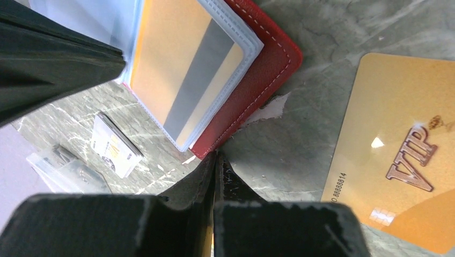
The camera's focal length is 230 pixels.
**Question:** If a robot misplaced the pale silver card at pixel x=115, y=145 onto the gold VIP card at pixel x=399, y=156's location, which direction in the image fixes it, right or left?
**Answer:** Left.

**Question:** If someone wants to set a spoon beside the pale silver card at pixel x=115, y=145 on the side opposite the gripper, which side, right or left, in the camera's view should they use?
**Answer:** Left.

